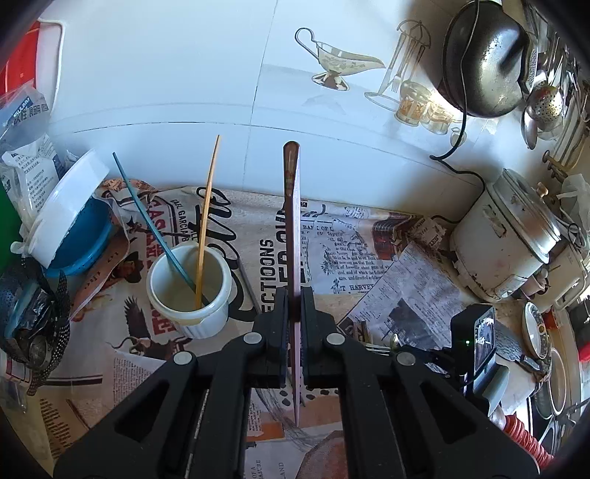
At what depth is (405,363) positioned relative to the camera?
2.43 inches

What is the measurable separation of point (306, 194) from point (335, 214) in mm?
64

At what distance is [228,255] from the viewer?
1.145 ft

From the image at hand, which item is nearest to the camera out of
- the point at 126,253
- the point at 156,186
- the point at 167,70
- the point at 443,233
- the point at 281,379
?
the point at 281,379

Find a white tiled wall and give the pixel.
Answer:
(166,74)

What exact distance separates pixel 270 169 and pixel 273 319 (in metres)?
0.31

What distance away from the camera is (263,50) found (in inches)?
8.44

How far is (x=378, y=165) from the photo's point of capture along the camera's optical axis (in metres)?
0.38

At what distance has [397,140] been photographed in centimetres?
33.9

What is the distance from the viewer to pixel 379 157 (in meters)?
0.37

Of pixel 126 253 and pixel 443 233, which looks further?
pixel 443 233

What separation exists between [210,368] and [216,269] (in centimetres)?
18.2

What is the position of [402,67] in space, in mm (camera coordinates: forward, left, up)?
(238, -158, 251)

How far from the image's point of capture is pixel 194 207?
372mm

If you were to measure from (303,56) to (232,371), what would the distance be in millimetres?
326

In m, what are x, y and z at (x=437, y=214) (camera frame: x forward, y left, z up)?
(0.496, -0.361, 0.058)

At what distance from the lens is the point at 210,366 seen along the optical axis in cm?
6.6

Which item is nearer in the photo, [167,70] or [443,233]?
[167,70]
